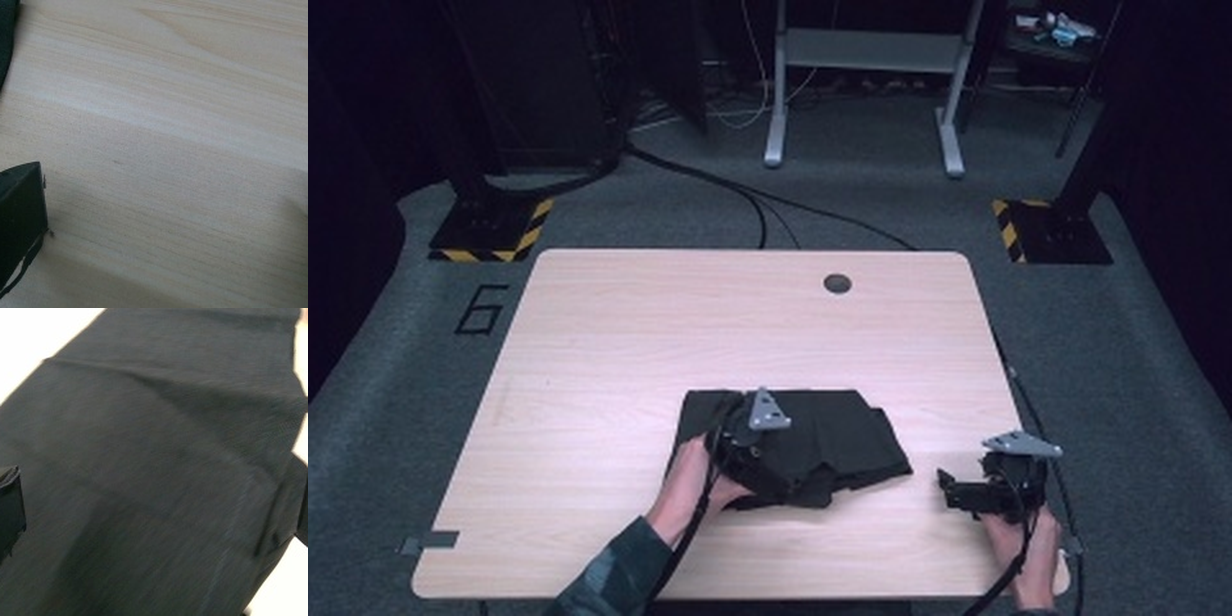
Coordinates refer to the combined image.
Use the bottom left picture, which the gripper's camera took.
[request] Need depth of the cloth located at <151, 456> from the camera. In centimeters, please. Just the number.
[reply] 20.1
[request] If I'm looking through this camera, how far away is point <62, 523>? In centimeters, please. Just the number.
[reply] 17.4
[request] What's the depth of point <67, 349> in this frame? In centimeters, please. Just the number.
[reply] 24.2
